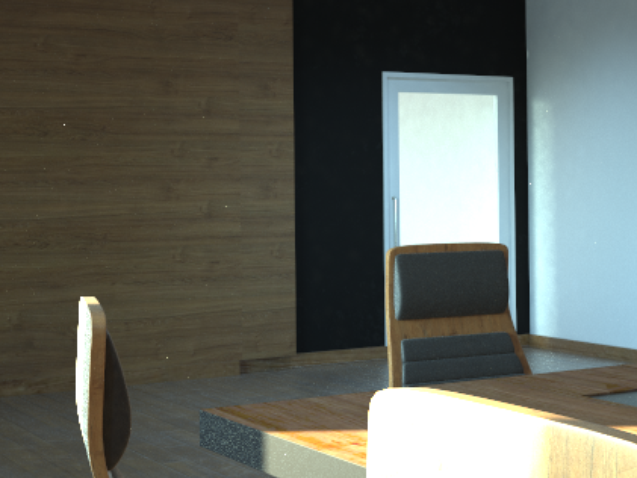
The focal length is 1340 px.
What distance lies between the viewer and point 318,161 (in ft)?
32.2

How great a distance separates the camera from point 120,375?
1.81m

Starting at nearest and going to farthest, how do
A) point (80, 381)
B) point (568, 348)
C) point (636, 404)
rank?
point (80, 381) < point (636, 404) < point (568, 348)

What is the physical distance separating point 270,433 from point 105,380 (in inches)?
37.4

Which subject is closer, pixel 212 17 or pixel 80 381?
pixel 80 381

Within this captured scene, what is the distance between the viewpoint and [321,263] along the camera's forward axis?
9.87 metres

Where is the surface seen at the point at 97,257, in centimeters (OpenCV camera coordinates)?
(-144, 12, 900)

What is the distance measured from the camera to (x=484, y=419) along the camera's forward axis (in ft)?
3.19

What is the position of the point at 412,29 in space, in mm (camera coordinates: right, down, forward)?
(716, -1602, 10162)

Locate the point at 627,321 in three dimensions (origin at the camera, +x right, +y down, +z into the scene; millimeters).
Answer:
(2249, 604, 9653)

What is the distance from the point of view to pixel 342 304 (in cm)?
995

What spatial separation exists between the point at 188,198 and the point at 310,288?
46.6 inches

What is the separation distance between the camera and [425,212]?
10.3 metres

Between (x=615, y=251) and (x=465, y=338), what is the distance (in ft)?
20.3

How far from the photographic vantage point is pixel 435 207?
10.3 m

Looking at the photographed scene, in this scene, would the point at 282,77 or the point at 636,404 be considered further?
the point at 282,77

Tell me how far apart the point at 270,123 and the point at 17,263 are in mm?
1995

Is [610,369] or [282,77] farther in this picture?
[282,77]

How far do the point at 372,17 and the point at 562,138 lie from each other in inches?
68.7

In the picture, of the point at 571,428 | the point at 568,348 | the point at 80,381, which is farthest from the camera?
the point at 568,348

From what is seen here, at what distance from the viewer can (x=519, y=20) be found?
10610 millimetres

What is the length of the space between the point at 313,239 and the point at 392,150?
94 centimetres

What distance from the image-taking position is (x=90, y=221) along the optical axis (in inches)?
353
